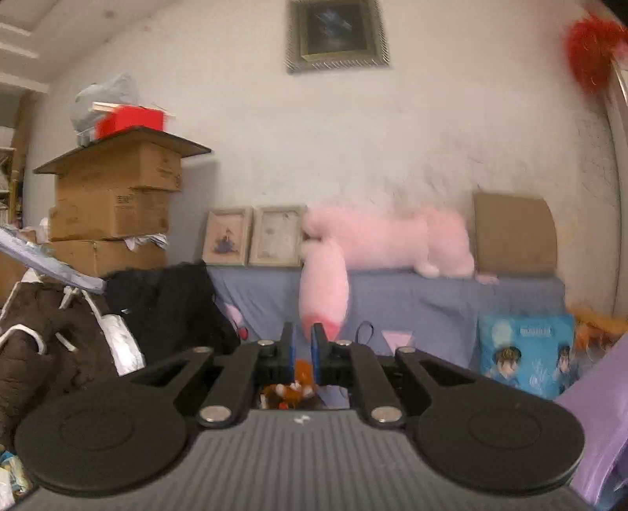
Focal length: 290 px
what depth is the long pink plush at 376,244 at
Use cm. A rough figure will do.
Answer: Approximately 98 cm.
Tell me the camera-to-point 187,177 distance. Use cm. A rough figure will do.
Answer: Approximately 138 cm.
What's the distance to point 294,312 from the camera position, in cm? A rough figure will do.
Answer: Approximately 105 cm.
